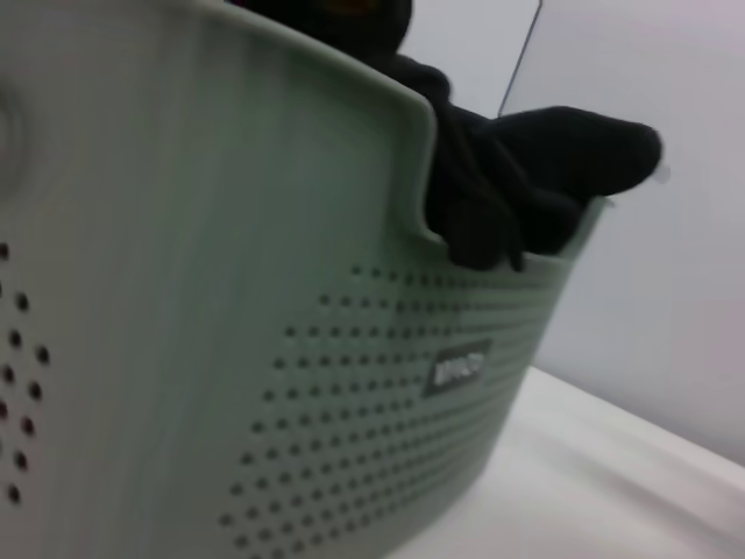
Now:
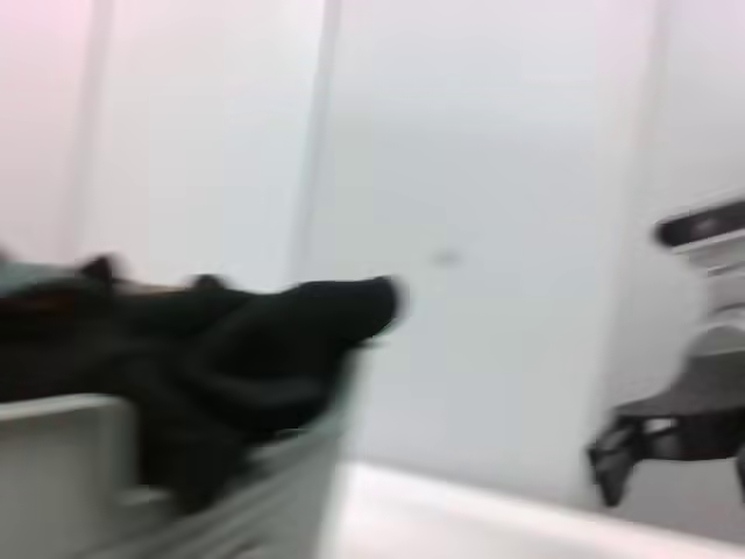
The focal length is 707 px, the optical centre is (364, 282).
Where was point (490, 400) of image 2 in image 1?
[633, 335]
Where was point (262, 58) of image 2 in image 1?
out of view
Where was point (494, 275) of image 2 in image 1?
[679, 206]
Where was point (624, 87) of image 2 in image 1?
out of view
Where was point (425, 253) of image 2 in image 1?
hidden
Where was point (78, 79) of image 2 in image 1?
out of view
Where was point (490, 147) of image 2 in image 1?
[719, 65]
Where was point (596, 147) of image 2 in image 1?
out of view
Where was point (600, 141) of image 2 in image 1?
out of view
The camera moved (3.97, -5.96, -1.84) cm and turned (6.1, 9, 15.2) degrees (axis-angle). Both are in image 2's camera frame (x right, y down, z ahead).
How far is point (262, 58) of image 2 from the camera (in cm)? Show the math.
Match in image 1: out of view, so can't triangulate
Estimated depth ~ 93.7 cm
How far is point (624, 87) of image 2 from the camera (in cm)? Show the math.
Match in image 1: out of view, so can't triangulate
Estimated depth ~ 79.9 cm
